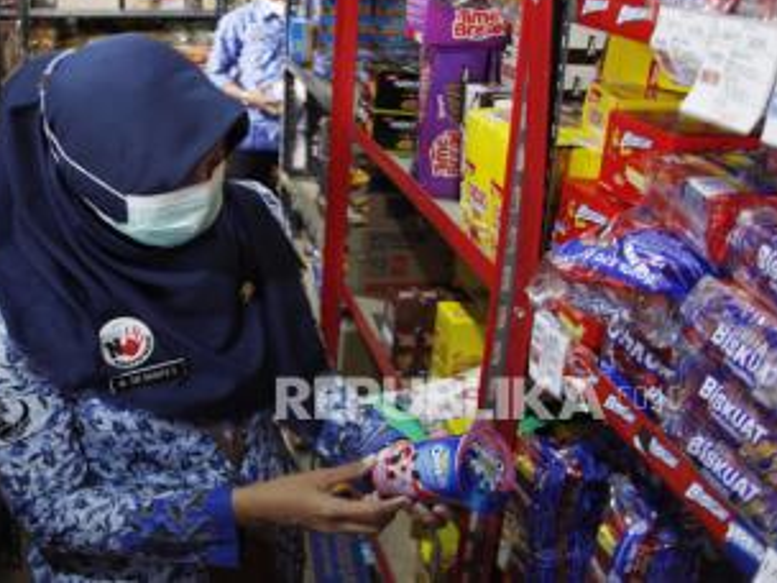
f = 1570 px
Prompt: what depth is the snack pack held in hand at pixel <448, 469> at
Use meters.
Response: ~1.708 m.

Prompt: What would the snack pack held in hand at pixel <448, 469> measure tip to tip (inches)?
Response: ~5.9 in.

